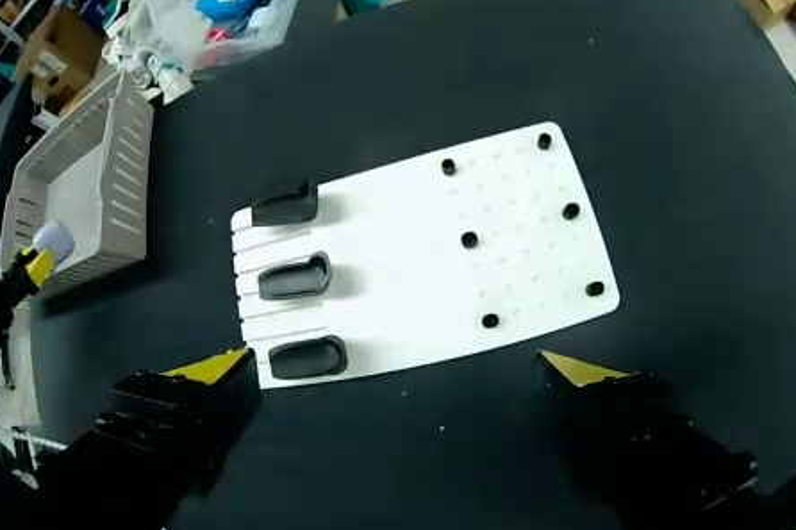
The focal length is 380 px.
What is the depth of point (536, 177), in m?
0.278
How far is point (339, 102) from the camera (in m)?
0.348
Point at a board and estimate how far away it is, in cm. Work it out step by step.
Location: (423, 254)
Opposite edges: (388, 165), (444, 359)
Size in the image = sqrt((444 - 388)**2 + (359 - 165)**2) = 202 px
True size ~ 15.9 cm
Distance from the camera = focal length * true size / size in the image = 380 * 15.9 / 202 = 29.9 cm
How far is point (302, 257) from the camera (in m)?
0.303
